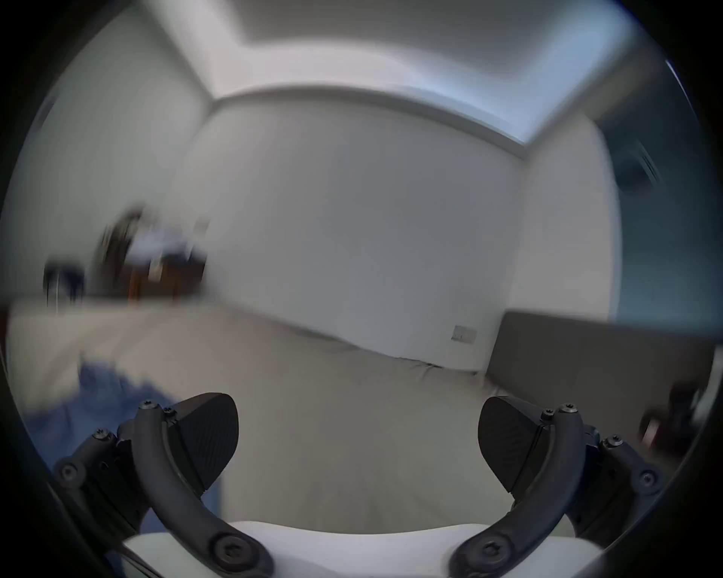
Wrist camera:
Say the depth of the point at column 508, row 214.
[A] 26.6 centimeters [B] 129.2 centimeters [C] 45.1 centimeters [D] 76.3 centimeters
[B]
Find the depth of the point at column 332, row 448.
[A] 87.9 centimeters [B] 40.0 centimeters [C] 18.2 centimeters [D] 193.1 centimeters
[B]
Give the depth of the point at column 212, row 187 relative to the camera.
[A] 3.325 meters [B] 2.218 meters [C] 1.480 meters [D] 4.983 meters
[C]
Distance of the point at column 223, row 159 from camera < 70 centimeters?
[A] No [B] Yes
[A]
